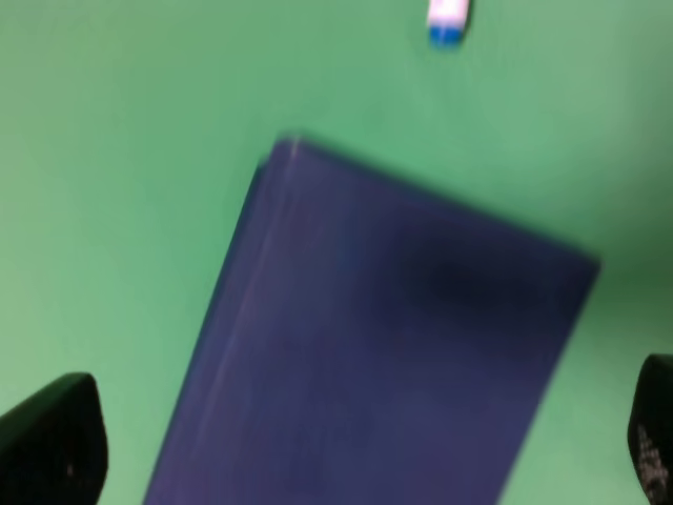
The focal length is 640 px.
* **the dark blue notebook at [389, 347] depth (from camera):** 30 cm
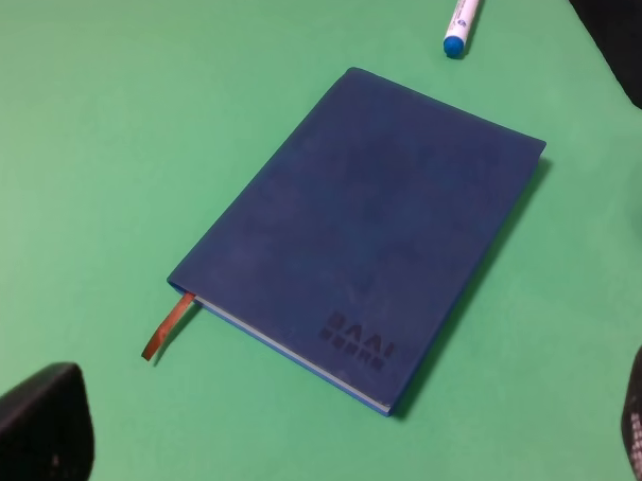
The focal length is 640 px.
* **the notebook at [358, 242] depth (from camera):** 40 cm
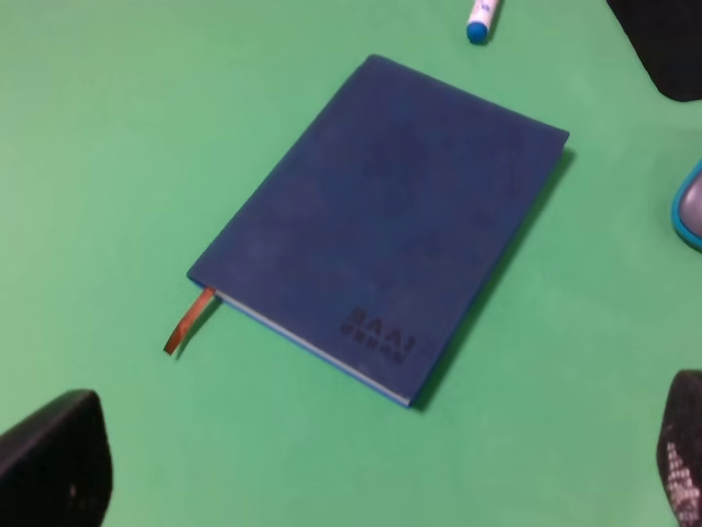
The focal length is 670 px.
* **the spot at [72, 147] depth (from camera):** 46 cm
